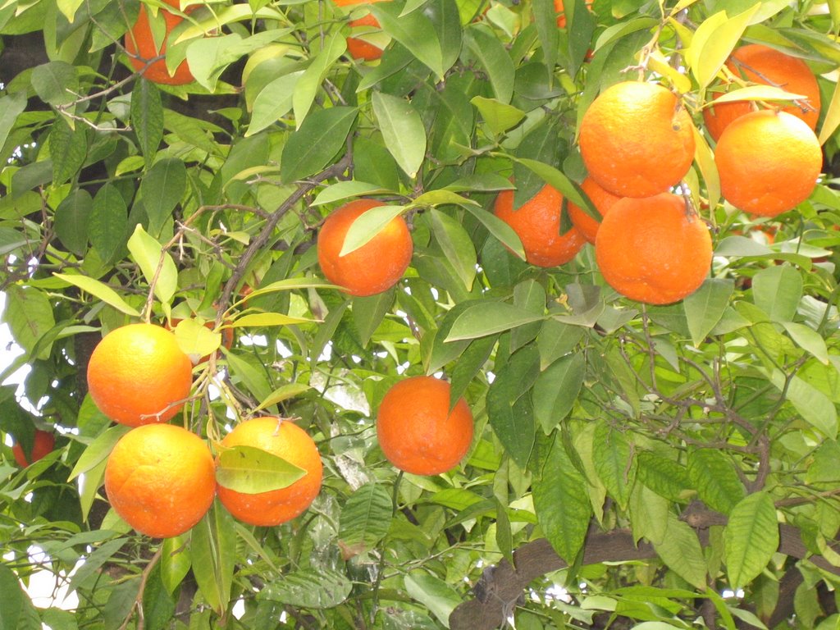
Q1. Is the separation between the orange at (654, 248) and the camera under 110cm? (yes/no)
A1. Yes.

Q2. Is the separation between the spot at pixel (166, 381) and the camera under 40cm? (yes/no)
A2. No.

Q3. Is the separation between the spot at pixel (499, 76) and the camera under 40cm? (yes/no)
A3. No.

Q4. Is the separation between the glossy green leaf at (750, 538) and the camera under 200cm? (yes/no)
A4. Yes.

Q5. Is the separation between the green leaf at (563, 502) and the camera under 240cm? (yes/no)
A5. Yes.

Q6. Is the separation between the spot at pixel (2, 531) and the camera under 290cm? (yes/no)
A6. Yes.

